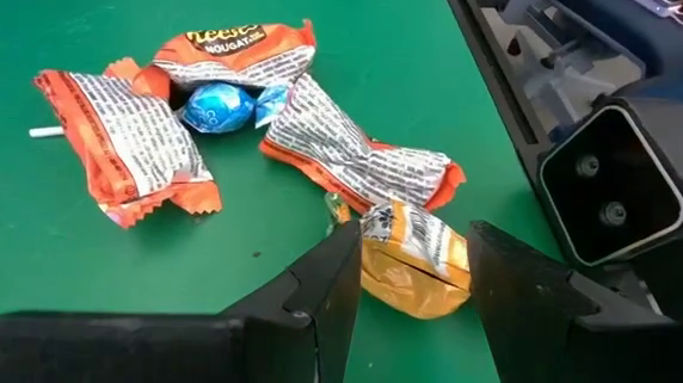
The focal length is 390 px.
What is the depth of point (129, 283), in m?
0.118
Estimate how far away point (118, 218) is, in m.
0.114
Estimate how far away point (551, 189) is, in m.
0.143
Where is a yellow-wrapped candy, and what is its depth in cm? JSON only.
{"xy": [414, 261], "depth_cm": 11.0}
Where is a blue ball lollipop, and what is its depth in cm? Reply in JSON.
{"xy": [217, 106], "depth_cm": 14.0}
